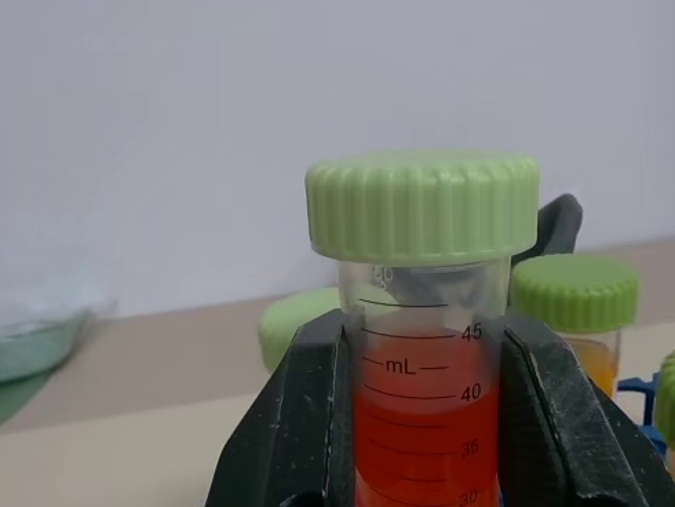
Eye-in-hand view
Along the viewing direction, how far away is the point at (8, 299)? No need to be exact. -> 20 in
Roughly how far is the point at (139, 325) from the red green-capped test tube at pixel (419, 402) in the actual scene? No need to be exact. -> 18 in
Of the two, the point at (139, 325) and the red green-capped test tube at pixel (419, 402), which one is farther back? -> The point at (139, 325)
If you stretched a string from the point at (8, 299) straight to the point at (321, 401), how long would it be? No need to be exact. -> 21 in
